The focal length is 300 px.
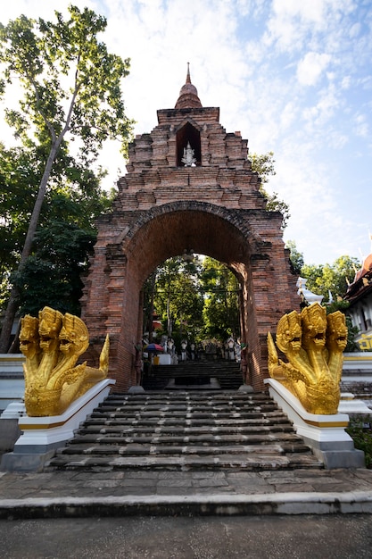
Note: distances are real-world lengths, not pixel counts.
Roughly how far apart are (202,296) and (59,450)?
2457cm

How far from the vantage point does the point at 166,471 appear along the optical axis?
4.23 m

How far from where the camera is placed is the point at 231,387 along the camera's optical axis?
12.6m

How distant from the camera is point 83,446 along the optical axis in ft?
16.7

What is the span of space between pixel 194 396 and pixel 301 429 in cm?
288

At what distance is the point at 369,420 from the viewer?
219 inches

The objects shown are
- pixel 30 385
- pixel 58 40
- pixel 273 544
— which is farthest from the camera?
pixel 58 40

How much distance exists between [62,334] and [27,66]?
597 inches

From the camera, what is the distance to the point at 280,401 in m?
6.48

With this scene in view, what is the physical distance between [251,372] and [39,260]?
7.96m

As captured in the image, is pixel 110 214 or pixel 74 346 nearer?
pixel 74 346

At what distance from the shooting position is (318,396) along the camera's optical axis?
472 centimetres

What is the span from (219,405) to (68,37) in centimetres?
1731

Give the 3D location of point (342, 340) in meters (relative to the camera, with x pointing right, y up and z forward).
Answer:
(2.67, -1.04, 5.07)

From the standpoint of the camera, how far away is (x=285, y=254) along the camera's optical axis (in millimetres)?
9664

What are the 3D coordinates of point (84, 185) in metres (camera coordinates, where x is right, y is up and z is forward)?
(-5.34, 4.94, 15.59)

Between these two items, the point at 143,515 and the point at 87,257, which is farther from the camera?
the point at 87,257

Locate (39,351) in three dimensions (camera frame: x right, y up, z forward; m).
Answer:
(-2.56, -1.26, 5.20)

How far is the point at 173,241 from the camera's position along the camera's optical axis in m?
11.3

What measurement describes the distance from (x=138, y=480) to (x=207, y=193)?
29.3 ft

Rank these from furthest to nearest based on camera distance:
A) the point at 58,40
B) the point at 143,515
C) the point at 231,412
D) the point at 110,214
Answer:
the point at 58,40, the point at 110,214, the point at 231,412, the point at 143,515

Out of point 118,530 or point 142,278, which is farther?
point 142,278

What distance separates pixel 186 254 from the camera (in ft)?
40.2
